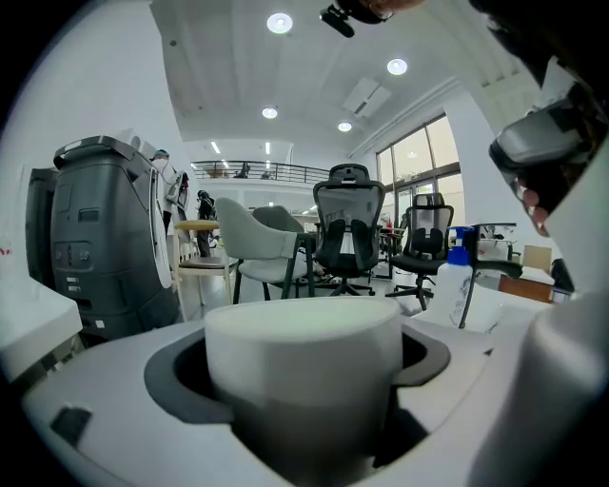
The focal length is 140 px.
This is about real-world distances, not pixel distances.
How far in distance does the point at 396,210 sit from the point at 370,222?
4480 millimetres

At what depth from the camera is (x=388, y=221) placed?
4551mm

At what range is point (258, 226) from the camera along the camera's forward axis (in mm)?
548

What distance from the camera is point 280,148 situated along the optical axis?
567.9cm

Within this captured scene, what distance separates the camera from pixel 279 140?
4959mm

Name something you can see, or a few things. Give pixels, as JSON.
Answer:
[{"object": "cup", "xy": [303, 352]}]

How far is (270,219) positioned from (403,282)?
74.75 inches

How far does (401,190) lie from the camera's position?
13.895 feet

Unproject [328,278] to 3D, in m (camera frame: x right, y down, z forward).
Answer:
(0.265, 0.389, 1.662)

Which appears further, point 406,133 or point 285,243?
point 406,133

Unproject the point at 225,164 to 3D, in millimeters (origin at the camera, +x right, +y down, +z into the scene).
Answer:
(-3343, -3395, 5093)

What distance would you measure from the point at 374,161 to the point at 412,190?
2.214 meters

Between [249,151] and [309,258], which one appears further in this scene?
[249,151]

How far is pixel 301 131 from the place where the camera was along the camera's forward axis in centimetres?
487.3

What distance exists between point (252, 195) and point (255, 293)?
4.984 metres

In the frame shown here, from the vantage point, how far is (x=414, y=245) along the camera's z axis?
1.297m

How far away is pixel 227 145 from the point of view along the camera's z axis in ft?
17.029

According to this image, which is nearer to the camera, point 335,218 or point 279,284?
point 279,284
